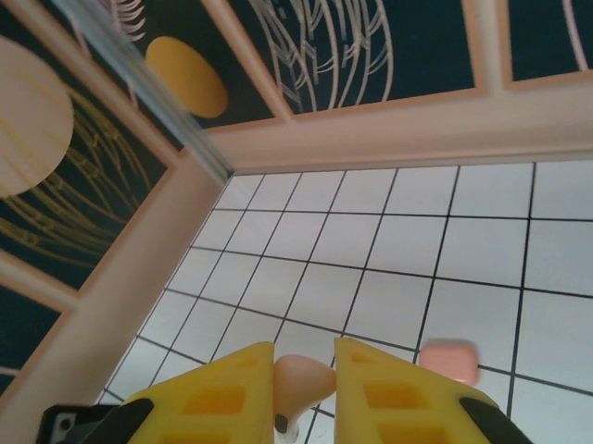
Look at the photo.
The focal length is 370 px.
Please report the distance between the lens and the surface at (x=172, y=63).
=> 0.685 m.
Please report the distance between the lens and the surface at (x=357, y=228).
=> 0.590 m.
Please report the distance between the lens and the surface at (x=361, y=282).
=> 0.525 m.
